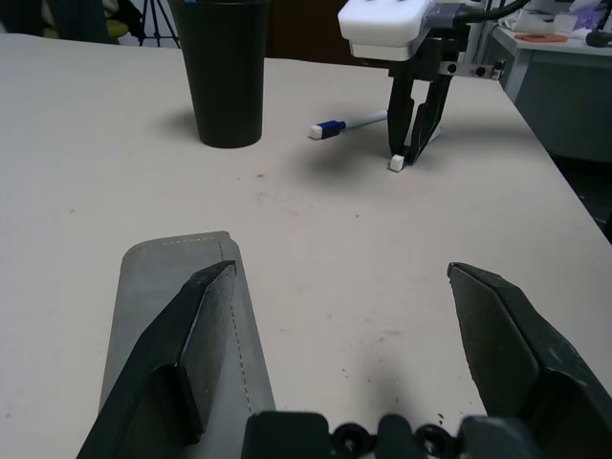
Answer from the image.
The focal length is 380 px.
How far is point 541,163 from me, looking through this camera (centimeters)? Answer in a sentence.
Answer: The camera sees point 541,163 at a depth of 33 centimeters.
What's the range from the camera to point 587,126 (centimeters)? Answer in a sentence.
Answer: Measured from the camera, point 587,126 is 159 centimeters away.
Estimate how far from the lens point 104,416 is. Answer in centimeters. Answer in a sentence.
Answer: From the viewpoint of this photo, point 104,416 is 6 centimeters away.
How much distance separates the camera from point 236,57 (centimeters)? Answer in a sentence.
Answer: Point 236,57 lies at roughly 29 centimeters from the camera.
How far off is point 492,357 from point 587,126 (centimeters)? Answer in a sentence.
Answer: In the real scene, point 587,126 and point 492,357 are separated by 195 centimeters, point to point.
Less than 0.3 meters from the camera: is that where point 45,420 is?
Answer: Yes.
